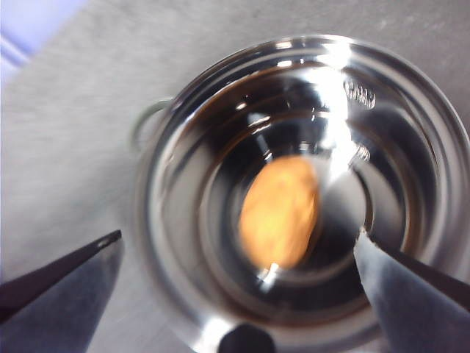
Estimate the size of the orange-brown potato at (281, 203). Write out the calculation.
True size ≈ 9.4 cm
Edge pixels: (265, 269), (293, 156)
Size in the image = sqrt((293 - 265)^2 + (269 - 156)^2) = 116 px
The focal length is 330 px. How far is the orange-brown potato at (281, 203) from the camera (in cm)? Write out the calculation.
Depth = focal length * true size / size in the image = 330 * 9.4 / 116 = 26.7 cm
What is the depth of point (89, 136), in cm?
48.8
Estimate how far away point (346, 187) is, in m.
0.32
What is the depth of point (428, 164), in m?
0.22
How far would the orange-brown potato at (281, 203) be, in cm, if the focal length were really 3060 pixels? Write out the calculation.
Depth = focal length * true size / size in the image = 3060 * 9.4 / 116 = 248.0 cm
